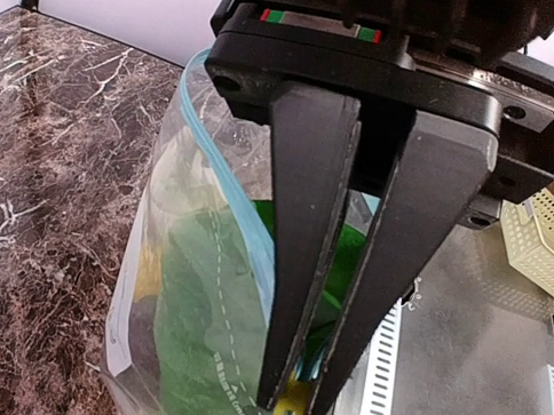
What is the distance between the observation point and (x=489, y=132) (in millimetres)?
73

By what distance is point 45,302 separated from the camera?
0.316 m

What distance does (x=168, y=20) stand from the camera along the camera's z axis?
2.102 ft

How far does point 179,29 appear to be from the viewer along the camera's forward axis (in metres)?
0.649

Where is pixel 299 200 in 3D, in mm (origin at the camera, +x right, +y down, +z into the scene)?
(5, -1, 84)

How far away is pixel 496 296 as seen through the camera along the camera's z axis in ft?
1.860

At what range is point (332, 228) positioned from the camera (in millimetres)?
84

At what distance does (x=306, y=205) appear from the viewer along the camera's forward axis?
0.084 m

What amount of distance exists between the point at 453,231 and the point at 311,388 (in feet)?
2.022

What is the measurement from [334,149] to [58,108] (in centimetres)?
51.7

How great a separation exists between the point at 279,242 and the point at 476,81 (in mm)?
59

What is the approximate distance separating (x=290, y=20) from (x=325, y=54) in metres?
0.015

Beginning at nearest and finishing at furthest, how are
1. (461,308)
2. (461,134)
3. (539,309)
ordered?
1. (461,134)
2. (461,308)
3. (539,309)

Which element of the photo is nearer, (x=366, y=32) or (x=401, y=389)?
(x=366, y=32)

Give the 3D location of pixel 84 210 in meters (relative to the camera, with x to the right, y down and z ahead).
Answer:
(-0.210, 0.002, 0.393)

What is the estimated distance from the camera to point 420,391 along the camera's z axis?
0.403 m

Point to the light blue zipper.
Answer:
(248, 223)

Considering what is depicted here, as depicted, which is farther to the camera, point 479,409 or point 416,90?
point 479,409
